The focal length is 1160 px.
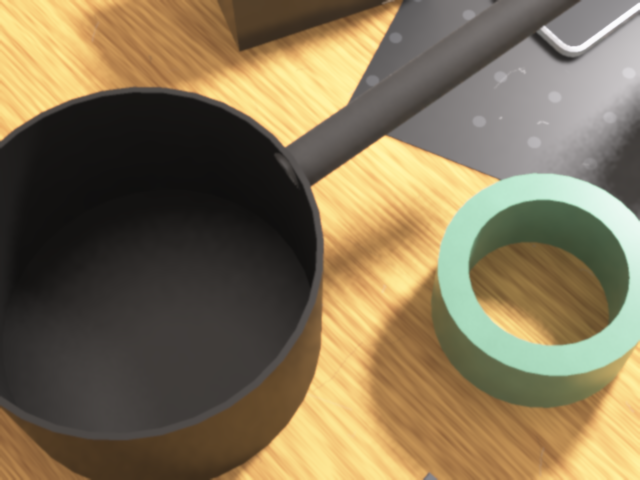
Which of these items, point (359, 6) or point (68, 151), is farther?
point (359, 6)

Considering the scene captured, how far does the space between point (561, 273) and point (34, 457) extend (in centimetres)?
28.1

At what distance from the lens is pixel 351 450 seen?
56.1cm

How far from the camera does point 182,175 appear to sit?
0.608 m

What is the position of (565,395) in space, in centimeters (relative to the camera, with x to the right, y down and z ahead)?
(11.7, 7.4, 55.4)

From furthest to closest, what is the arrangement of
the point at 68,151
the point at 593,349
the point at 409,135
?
the point at 409,135
the point at 68,151
the point at 593,349

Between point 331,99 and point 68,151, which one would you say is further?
point 331,99

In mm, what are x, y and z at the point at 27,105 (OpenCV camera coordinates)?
(-165, -76, 651)

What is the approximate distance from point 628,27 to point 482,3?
0.277 feet

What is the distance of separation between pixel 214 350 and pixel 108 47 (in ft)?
0.656

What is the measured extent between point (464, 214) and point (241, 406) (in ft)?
0.503

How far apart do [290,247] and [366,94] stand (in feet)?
0.357

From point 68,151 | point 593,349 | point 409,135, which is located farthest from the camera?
point 409,135

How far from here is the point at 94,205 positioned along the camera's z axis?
61.6cm

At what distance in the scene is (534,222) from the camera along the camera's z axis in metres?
0.587

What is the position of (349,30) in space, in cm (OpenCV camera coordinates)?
(1.7, -12.1, 67.0)

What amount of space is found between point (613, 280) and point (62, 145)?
0.915ft

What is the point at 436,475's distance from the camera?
555mm

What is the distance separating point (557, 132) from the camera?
636 mm

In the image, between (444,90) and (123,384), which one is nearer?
(444,90)

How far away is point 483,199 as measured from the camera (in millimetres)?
566

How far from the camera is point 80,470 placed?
54.3 centimetres

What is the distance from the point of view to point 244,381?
57.4 centimetres
